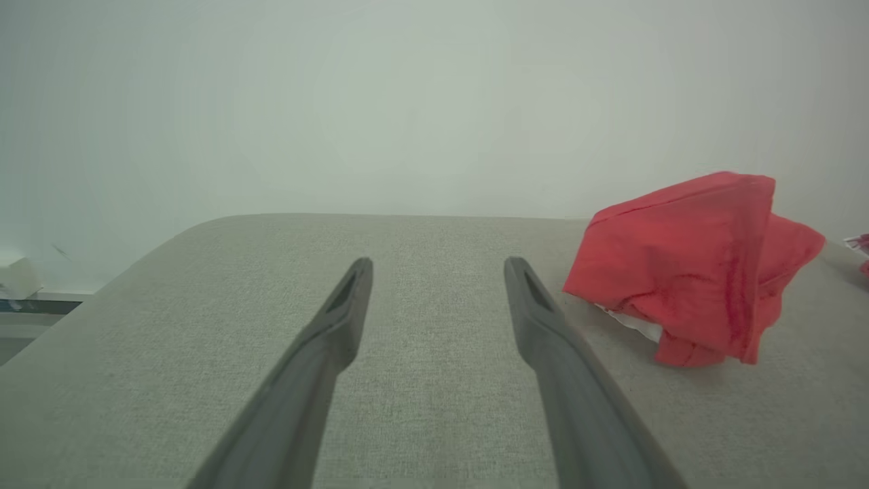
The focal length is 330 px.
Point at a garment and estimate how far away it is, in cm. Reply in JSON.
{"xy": [692, 257], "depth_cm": 21.3}
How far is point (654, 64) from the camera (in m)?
0.559
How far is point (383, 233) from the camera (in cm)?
41.9
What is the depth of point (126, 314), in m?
0.284
